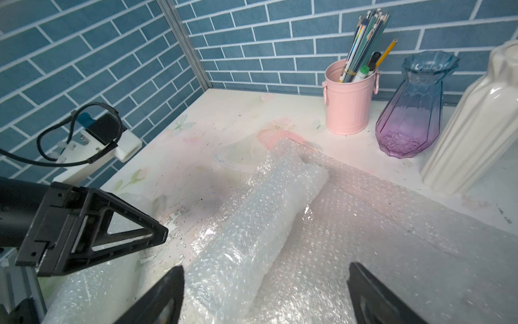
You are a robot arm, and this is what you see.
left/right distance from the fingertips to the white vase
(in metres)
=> Just about 0.267 m to the right.
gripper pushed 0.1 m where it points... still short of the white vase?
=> Yes
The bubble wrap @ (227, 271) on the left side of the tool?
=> Yes
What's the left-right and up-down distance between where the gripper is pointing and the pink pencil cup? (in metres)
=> 0.163 m to the right and 0.043 m up.
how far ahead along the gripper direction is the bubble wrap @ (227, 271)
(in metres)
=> 0.080 m in the pointing direction.
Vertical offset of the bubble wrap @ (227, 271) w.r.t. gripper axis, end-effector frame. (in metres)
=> That's 0.112 m down, gripper frame.
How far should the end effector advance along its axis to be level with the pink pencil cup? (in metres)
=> Approximately 0.304 m.
